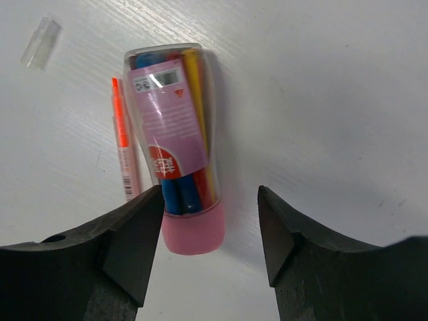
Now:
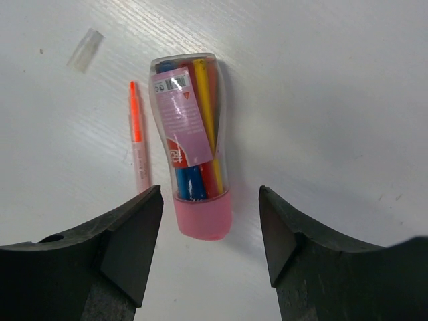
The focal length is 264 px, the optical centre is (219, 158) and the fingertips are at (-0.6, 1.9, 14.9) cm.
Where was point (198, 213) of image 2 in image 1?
[189, 228]
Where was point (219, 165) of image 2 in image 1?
[211, 172]
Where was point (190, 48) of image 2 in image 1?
[162, 38]
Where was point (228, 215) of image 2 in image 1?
[220, 228]
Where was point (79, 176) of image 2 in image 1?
[51, 184]
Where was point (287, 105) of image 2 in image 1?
[282, 100]
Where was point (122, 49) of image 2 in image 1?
[85, 41]
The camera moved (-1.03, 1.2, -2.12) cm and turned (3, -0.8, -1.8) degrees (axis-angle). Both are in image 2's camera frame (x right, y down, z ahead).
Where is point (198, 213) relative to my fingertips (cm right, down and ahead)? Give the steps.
In image 1: (189, 228)
Lens distortion: small
Without the rotation = (189, 228) rotated by (-3, 0.8, 1.8) degrees = (190, 242)
Disparity in y = 242 - 213 = 29 px
Pixels from centre = 242 - 158 = 84 px
Depth = (focal length * move down - pixels from centre * move ahead) / disparity = (264 * 1.2 - 84 * (-2.12)) / 29 = (316.8 - (-178.08)) / 29 = 494.88 / 29 = 17.1 cm
Right of the camera = (x - centre x) * depth / focal length = (198 - 219) * 17.1 / 264 = -1.4 cm
Down from the camera = (y - centre y) * depth / focal length = (213 - 158) * 17.1 / 264 = 3.6 cm
From the fingertips = (right, down, depth) - fingertips = (-1.4, 3.6, 17.1) - (-0.6, 1.9, 14.9) = (-0.8, 1.7, 2.2) cm
Between the fingers? no
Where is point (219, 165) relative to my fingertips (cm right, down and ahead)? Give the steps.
In image 1: (211, 172)
Lens distortion: small
Without the rotation = (211, 172) rotated by (-3, 0.8, 1.8) degrees = (214, 186)
Disparity in y = 186 - 165 = 21 px
Pixels from centre = 186 - 158 = 28 px
Depth = (focal length * move down - pixels from centre * move ahead) / disparity = (264 * 1.2 - 28 * (-2.12)) / 21 = (316.8 - (-59.36)) / 21 = 376.16 / 21 = 17.9 cm
Right of the camera = (x - centre x) * depth / focal length = (219 - 219) * 17.9 / 264 = 0.0 cm
Down from the camera = (y - centre y) * depth / focal length = (165 - 158) * 17.9 / 264 = 0.5 cm
From the fingertips = (right, down, depth) - fingertips = (0.0, 0.5, 17.9) - (-0.6, 1.9, 14.9) = (0.6, -1.4, 3.0) cm
Between the fingers? no
